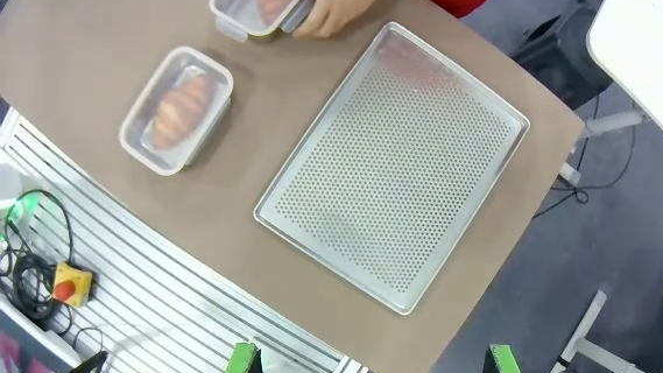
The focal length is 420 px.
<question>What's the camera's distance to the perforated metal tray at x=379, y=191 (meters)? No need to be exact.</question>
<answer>0.69 m.</answer>
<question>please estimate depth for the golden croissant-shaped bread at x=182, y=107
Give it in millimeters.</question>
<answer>I'd estimate 601 mm.</answer>
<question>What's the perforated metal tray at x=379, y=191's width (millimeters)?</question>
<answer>My estimate is 305 mm.</answer>
